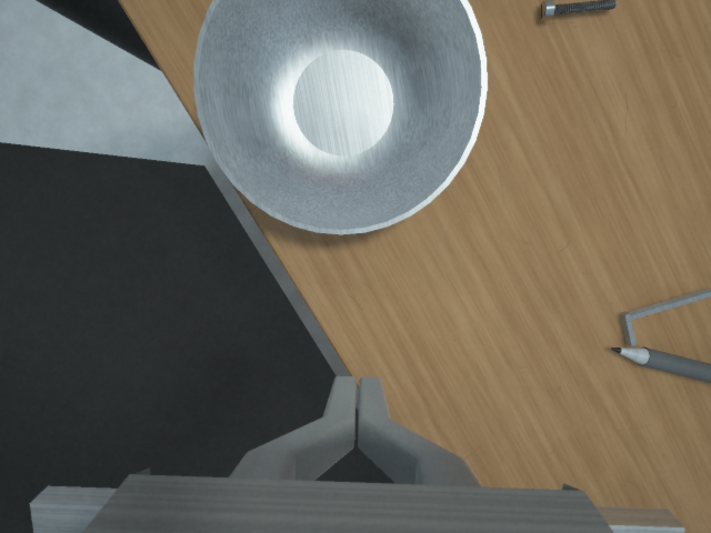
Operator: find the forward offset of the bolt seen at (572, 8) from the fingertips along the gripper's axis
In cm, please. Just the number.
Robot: 15.1
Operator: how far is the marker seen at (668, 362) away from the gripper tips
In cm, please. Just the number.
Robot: 27.1
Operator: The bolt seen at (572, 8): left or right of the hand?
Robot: right
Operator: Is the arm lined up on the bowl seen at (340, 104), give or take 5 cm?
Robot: no
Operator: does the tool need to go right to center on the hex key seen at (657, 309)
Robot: yes
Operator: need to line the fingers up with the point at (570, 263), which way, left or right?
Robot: right
